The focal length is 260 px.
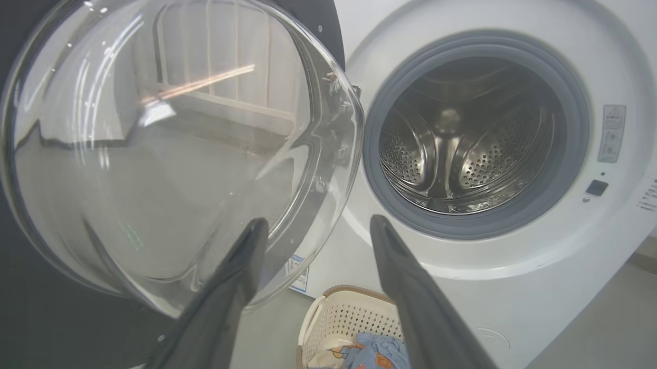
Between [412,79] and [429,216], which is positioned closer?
[412,79]

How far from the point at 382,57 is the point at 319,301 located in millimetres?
429

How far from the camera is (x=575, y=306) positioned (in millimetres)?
425

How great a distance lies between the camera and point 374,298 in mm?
532

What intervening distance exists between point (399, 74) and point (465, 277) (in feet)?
1.22

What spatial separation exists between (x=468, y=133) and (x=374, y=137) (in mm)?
351

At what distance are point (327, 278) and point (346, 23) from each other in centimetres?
49.1

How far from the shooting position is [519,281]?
17.32 inches

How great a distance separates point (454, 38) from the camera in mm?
343

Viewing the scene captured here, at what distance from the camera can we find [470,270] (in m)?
0.48

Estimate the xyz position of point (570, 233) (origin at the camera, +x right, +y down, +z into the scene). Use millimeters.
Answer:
(374, 77, 395)

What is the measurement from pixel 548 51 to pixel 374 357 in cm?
54.2

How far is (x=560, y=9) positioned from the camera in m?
0.29

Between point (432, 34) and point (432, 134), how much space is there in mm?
377

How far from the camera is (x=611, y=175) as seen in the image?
0.35m

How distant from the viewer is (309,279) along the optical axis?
60.2 centimetres

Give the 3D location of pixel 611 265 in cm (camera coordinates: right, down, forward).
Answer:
(43.2, 12.4, 38.0)

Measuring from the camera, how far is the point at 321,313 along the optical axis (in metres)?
0.51

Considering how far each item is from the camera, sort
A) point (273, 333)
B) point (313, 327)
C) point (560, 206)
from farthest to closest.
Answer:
point (273, 333) > point (313, 327) > point (560, 206)

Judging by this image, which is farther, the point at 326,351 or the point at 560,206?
the point at 326,351

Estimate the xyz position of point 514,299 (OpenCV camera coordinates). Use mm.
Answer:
(328, 203, 457)

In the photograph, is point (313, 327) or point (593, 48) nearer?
point (593, 48)

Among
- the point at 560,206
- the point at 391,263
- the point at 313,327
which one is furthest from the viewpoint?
the point at 313,327
